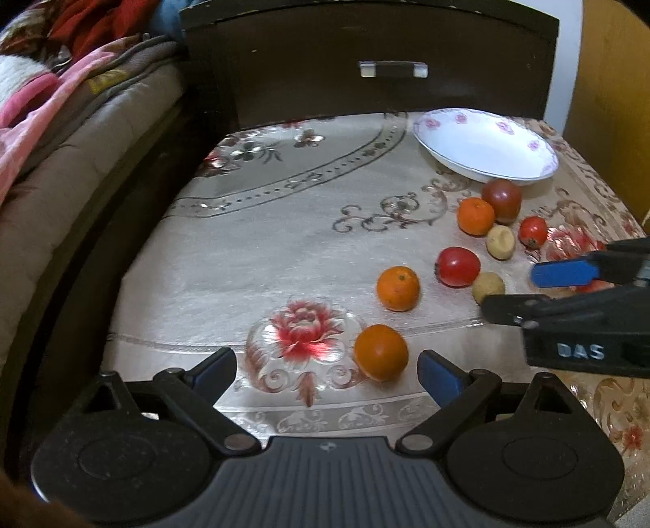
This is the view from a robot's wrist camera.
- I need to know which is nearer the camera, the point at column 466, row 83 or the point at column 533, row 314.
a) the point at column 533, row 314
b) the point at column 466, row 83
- a)
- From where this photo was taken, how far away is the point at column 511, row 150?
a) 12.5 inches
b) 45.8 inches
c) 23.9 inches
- a)
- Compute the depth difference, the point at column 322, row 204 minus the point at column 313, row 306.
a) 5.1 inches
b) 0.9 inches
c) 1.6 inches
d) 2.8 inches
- d)
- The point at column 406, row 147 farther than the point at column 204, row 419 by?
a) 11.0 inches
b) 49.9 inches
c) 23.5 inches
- a)
